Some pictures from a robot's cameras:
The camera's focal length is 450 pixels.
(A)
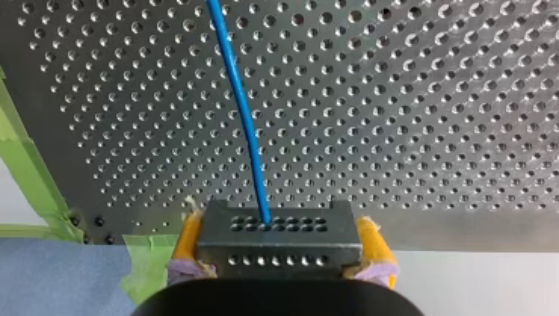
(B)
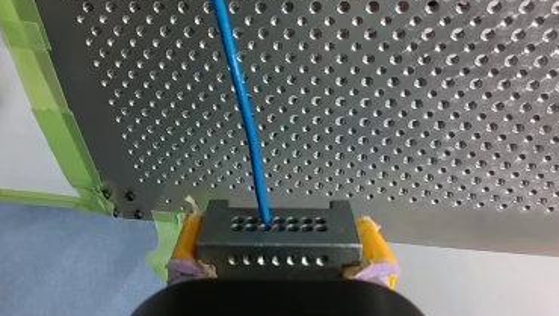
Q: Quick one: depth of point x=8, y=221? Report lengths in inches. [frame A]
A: 20.6
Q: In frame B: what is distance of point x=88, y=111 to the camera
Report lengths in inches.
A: 17.1
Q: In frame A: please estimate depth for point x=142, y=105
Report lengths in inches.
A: 15.3
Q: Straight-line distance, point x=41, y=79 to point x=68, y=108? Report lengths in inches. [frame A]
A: 1.2
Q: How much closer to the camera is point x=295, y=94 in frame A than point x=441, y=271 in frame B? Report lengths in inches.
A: 5.7
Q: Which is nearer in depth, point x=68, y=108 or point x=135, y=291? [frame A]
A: point x=68, y=108
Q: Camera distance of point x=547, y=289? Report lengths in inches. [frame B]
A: 19.7
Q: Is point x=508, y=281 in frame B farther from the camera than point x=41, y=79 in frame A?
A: Yes.
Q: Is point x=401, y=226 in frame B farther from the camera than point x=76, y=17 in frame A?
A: Yes.
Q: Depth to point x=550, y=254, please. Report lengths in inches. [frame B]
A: 18.0
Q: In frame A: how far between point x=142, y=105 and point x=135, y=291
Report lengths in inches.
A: 9.2
